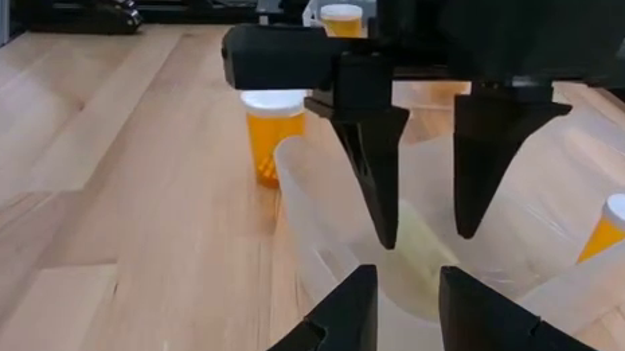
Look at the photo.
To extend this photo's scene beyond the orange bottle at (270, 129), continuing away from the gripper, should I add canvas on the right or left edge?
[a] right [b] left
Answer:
b
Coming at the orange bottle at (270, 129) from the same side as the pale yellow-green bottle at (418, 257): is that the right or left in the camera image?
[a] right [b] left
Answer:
a
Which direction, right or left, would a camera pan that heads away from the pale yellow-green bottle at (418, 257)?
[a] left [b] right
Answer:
a
